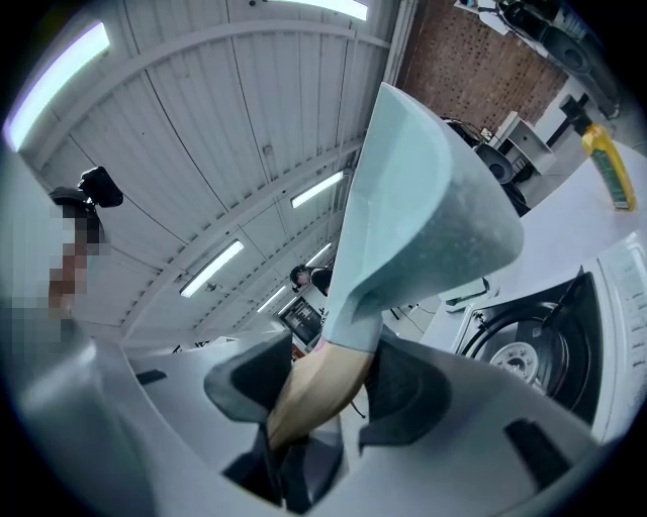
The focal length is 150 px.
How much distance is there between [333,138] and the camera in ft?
7.797

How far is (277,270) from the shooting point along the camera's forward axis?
14.010ft

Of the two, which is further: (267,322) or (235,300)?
(267,322)

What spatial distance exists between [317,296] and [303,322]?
1068mm

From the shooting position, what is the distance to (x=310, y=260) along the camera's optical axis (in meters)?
4.850

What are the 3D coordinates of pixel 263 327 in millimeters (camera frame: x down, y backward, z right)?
(2261, -4651, -2129)

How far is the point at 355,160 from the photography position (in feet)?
10.061

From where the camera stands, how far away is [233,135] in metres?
1.230

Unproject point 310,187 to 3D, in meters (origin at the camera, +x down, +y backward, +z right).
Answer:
(-1.230, -2.417, -0.272)

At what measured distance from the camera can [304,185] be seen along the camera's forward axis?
2802mm

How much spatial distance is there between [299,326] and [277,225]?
3618 mm

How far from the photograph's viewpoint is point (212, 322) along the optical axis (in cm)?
310.6

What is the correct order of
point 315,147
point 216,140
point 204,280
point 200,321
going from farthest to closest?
1. point 200,321
2. point 315,147
3. point 204,280
4. point 216,140

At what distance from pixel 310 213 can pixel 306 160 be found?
1514 millimetres

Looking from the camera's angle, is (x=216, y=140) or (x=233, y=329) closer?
(x=216, y=140)

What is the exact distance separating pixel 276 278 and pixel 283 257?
0.983 metres

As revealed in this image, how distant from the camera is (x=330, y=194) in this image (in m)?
3.756
